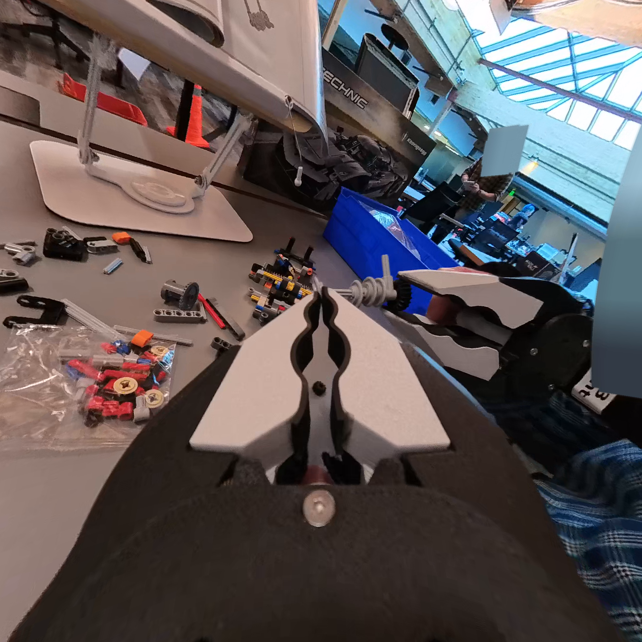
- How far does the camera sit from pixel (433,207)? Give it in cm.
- Roughly 234.9 centimetres.
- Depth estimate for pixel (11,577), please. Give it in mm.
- It's roughly 112 millimetres from the lens.
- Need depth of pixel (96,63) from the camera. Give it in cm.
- Estimated at 23.2 centimetres.
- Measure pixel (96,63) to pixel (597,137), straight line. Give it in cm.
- That's roughly 745.3 centimetres.
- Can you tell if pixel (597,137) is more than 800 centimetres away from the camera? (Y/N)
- N
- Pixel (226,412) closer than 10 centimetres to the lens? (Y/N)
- Y
